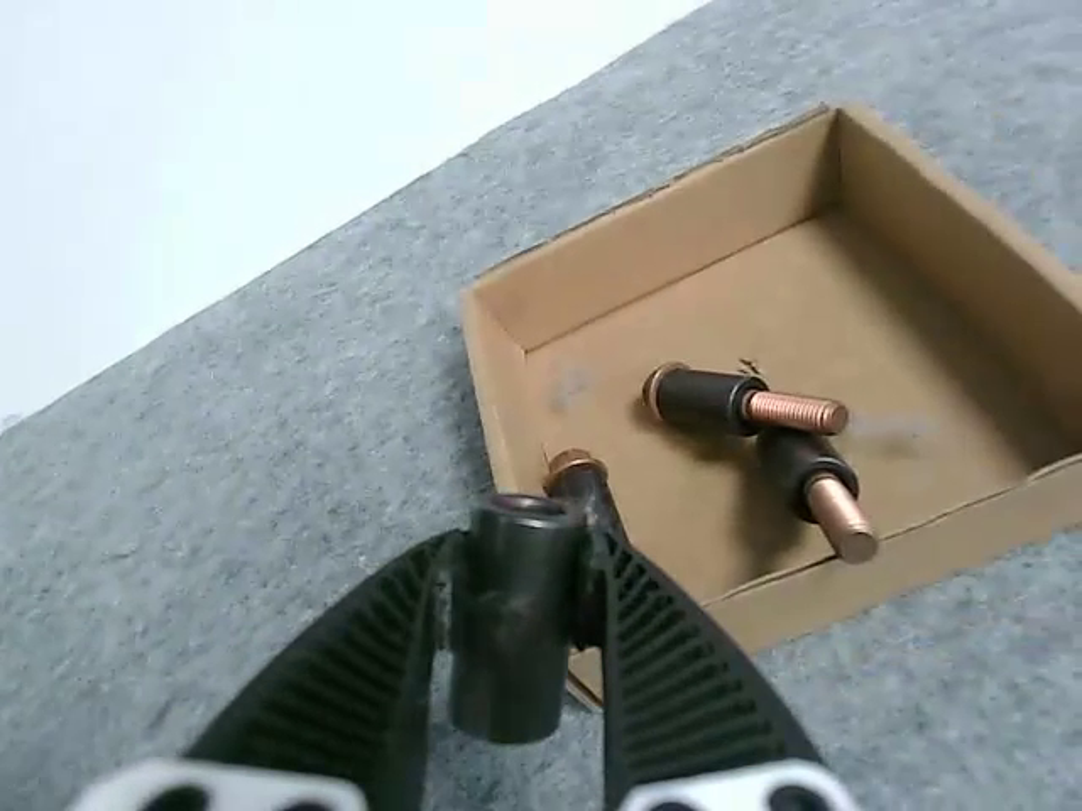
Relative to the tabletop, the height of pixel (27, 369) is 0.022 m.
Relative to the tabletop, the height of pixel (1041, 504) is 0.020 m.
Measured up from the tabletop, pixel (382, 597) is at 0.115 m.
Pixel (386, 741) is 0.121 m above the tabletop.
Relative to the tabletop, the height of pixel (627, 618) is 0.100 m.
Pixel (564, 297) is 0.019 m above the tabletop.
